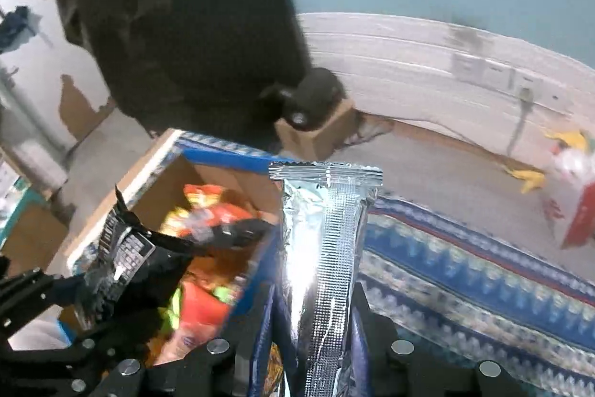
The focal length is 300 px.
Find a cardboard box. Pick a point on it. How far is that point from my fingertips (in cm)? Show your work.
Where the fingertips would meet: at (311, 299), depth: about 12.9 cm
Cardboard box: at (317, 144), depth: about 90.7 cm
Forward = object depth - fingertip depth = 90.7 - 12.9 = 77.8 cm
Right of the fingertips: about 2.5 cm
Down from the fingertips: about -26.5 cm
Straight-line distance = sqrt(forward^2 + right^2 + down^2) = sqrt(77.8^2 + 2.5^2 + (-26.5)^2) = 82.2 cm
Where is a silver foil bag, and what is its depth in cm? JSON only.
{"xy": [327, 200], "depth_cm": 11.1}
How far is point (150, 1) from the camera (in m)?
0.46
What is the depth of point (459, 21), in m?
0.54
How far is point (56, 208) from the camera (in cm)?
137.4
